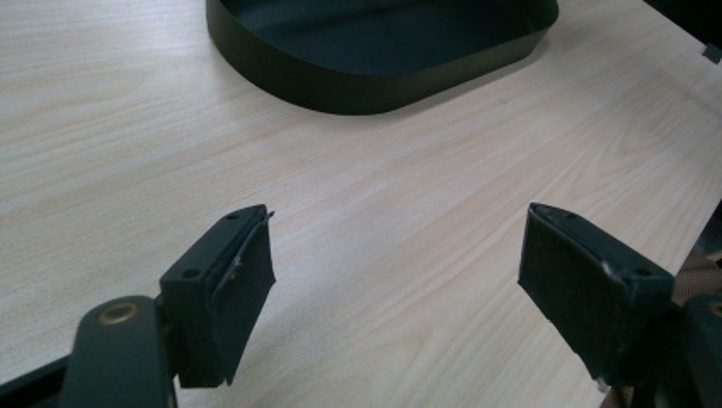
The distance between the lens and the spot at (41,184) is 0.14 meters.
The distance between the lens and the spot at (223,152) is 0.17 meters.
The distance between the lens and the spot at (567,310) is 0.08 meters.
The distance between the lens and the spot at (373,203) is 0.18 meters.
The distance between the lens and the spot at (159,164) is 0.16 meters.
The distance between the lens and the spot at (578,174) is 0.24 meters.
